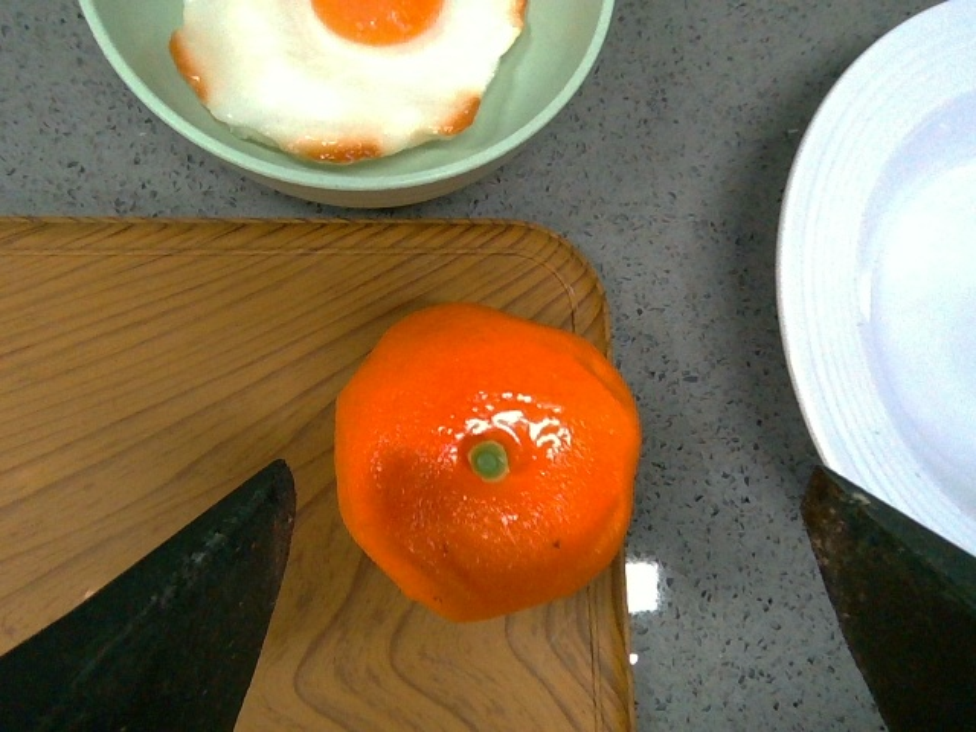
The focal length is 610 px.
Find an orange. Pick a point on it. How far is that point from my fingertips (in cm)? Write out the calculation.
Where the fingertips would meet: at (549, 485), depth: about 10.2 cm
Orange: at (490, 427), depth: about 12.4 cm
Ahead = object depth - fingertip depth = 12.4 - 10.2 = 2.2 cm
Right of the fingertips: about -1.0 cm
Down from the fingertips: about -0.8 cm
Straight-line distance = sqrt(ahead^2 + right^2 + down^2) = sqrt(2.2^2 + (-1.0)^2 + (-0.8)^2) = 2.5 cm
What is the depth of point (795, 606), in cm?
19.4
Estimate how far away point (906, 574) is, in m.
0.08
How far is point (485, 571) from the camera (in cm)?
12.3
